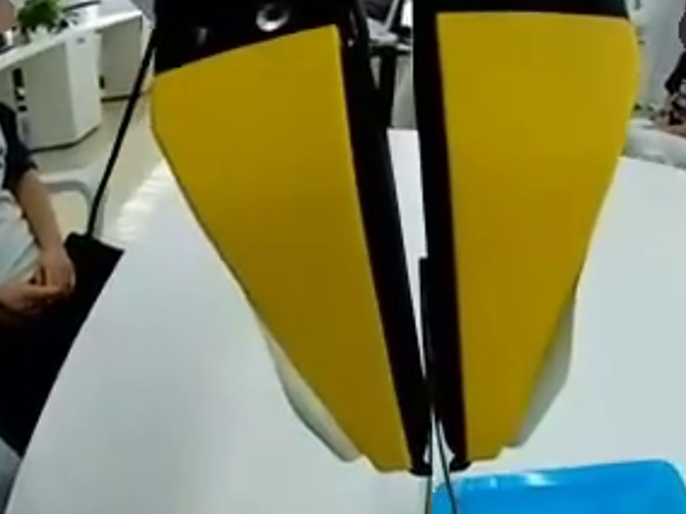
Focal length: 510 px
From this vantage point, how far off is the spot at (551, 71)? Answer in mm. About 45 mm.
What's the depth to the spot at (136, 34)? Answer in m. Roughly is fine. About 3.58 m.
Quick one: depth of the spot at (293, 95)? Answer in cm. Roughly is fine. About 5 cm.
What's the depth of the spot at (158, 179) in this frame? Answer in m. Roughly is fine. About 2.43 m.
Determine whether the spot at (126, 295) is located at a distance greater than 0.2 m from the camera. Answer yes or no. Yes.
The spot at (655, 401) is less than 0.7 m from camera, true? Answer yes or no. Yes.
